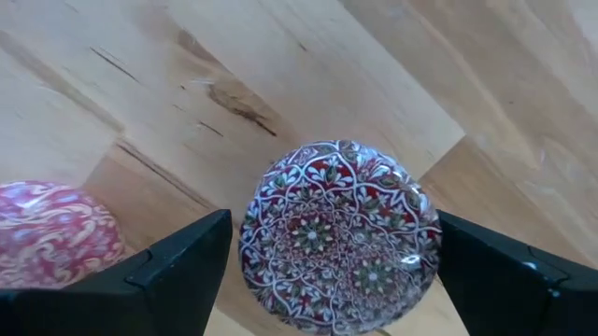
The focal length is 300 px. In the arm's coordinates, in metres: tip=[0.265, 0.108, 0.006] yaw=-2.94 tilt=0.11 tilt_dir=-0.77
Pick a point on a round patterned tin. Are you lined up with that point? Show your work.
Round patterned tin: at (341, 237)
Going straight down, the gripper lands at: (334, 219)
Gap right in the image: about 0.001 m
Gap up in the image: about 0.005 m, after correcting for the viewing angle (in raw pixels, the point is below the landing spot)
Image right, in the arm's axes = (cos(yaw), sin(yaw)) = (cos(-2.94), sin(-2.94)) = (-0.980, -0.200)
Image up, in the arm's axes = (-sin(yaw), cos(yaw)) = (0.200, -0.980)
Move = gap right * image right + gap up * image up = 0.001 * (-0.980, -0.200) + 0.005 * (0.200, -0.980) = (0.000, -0.005) m
Target = tip + move = (0.265, 0.108) + (0.000, -0.005) = (0.265, 0.103) m
Distance to move = sqrt(0.000^2 + (-0.005)^2) = 0.005 m
Lined up (within 0.02 m)? 0.005 < 0.02, so yes
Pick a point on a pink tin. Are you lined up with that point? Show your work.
Pink tin: at (51, 232)
Going straight down, the gripper lands at: (334, 219)
Gap right in the image: about -0.091 m
Gap up in the image: about 0.000 m
Image right, in the arm's axes = (cos(yaw), sin(yaw)) = (cos(-2.94), sin(-2.94)) = (-0.980, -0.200)
Image up, in the arm's axes = (-sin(yaw), cos(yaw)) = (0.200, -0.980)
Move = gap right * image right + gap up * image up = -0.091 * (-0.980, -0.200) + 0.000 * (0.200, -0.980) = (0.089, 0.018) m
Target = tip + move = (0.265, 0.108) + (0.089, 0.018) = (0.354, 0.126) m
Distance to move = sqrt(0.089^2 + 0.018^2) = 0.091 m
Lined up (within 0.02 m)? 0.091 >= 0.02, so no
